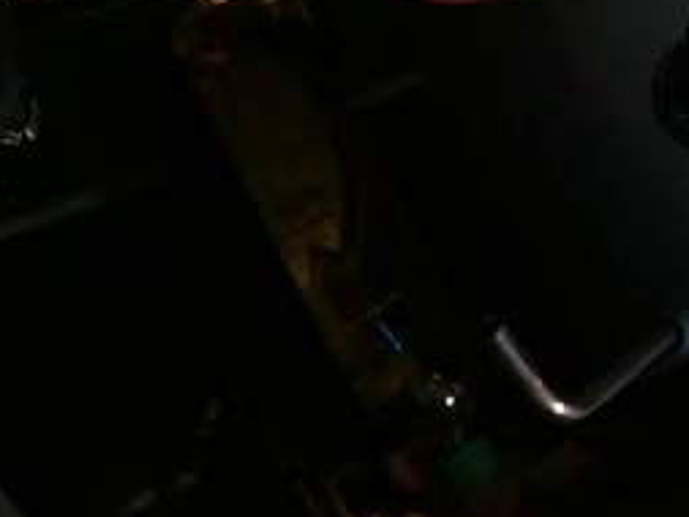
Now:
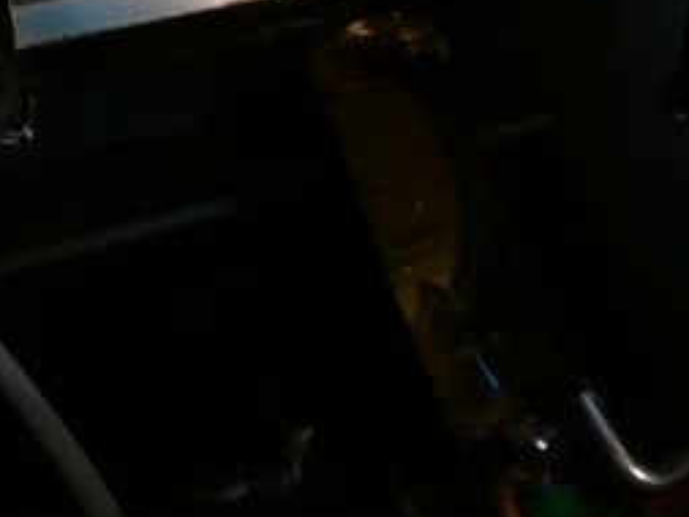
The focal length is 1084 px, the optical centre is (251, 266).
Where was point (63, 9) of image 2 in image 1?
out of view
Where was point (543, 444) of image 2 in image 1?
[451, 401]
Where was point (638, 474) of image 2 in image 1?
[558, 409]
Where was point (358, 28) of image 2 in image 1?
out of view
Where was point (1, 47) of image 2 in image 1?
on the gripper
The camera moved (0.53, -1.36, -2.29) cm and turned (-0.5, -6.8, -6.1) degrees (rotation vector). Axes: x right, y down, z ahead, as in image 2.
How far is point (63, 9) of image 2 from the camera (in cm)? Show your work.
In image 1: out of view, so can't triangulate
Depth ≈ 47.5 cm
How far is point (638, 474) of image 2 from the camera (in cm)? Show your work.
In image 1: (558, 409)
Lens distortion: small
Corrected for the turn = (558, 409) rotated by (0.5, 6.8, 6.1) degrees = (684, 445)
Disparity in x = 684 − 638 = 46 px
Pixels from centre = 684 − 251 = 433 px
Depth = (focal length × move right − pixels from centre × move ahead) ÷ disparity = (1084 × 0.53 − 433 × (-2.29)) ÷ 46 = (574.52 − (-991.57)) ÷ 46 = 1566.09 ÷ 46 = 34.0 cm
